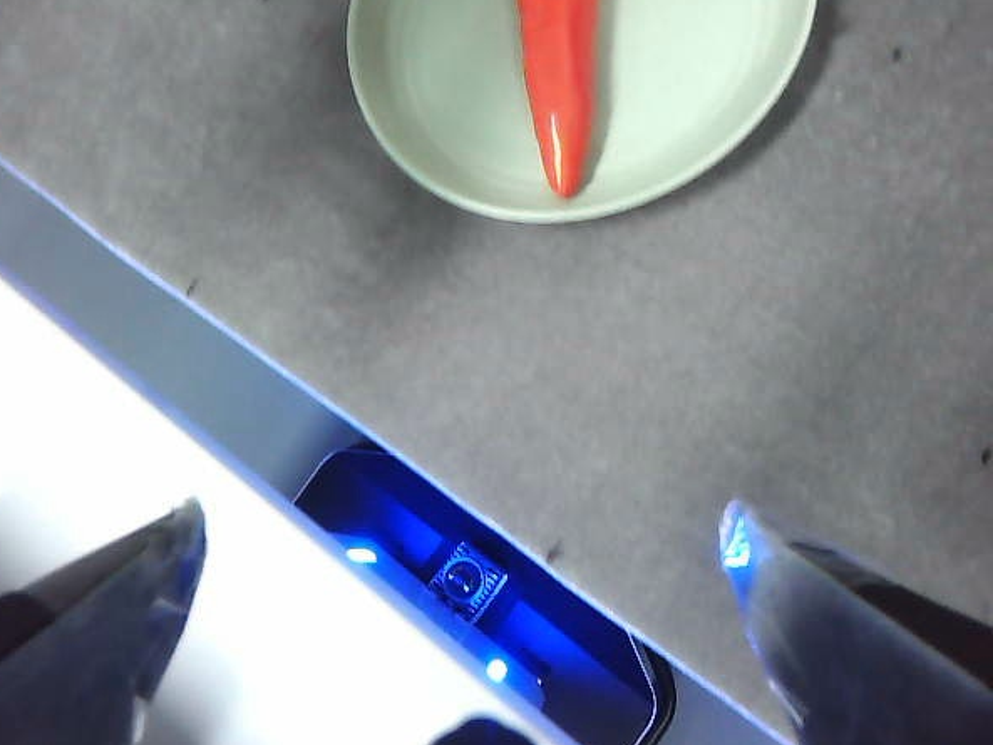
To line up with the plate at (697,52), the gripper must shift right.
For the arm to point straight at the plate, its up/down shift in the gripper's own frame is 3in up.
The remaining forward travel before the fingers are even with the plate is 9in.
